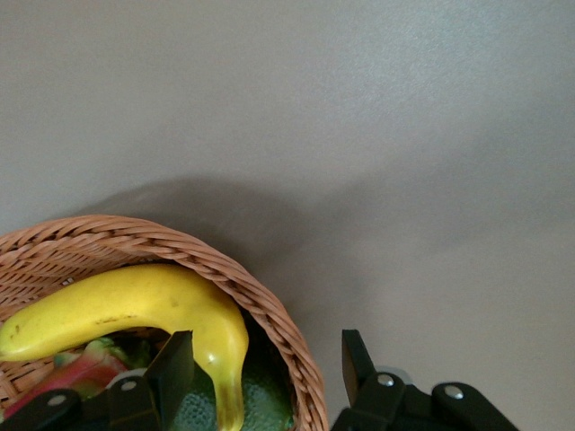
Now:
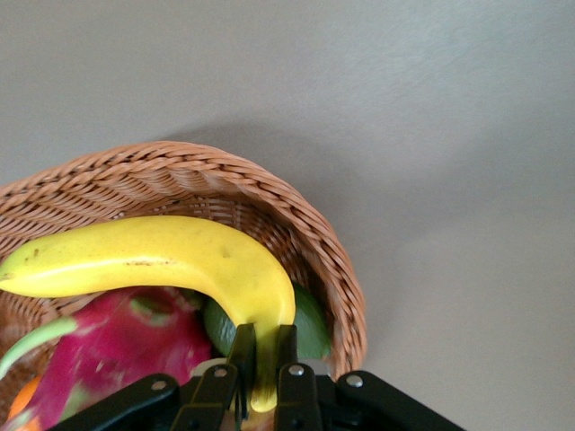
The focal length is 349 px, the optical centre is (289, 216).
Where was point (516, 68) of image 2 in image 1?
[478, 105]
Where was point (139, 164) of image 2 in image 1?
[65, 241]
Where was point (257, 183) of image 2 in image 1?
[192, 257]
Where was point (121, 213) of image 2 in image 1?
[69, 279]
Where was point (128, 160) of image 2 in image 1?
[54, 236]
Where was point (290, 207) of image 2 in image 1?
[229, 281]
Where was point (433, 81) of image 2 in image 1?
[390, 123]
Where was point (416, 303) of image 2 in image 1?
[391, 357]
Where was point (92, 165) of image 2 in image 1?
[16, 243]
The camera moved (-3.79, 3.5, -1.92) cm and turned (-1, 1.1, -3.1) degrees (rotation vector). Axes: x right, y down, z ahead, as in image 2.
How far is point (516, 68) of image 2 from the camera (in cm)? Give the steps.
In image 1: (478, 105)
Lens distortion: small
With the camera's turn undone = (478, 105) rotated by (1, -1.1, 3.1) degrees = (476, 110)
Shift in y = 110 - 68 = 42 px
Pixels from centre = 110 - 216 = -106 px
Depth = (focal length * move down - pixels from centre * move ahead) / shift = (349 * 3.5 - (-106) * (-1.92)) / 42 = (1221.5 - 203.52) / 42 = 1017.98 / 42 = 24.2 cm
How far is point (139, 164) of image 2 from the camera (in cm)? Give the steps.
In image 1: (65, 241)
Lens distortion: small
With the camera's turn undone = (65, 241) rotated by (1, -1.1, 3.1) degrees = (55, 223)
Shift in x = 55 - 139 = -84 px
Pixels from centre = 55 - 289 = -234 px
Depth = (focal length * move right - pixels from centre * move ahead) / shift = (349 * (-3.79) - (-234) * (-1.92)) / (-84) = (-1322.71 - 449.28) / (-84) = -1771.99 / (-84) = 21.1 cm
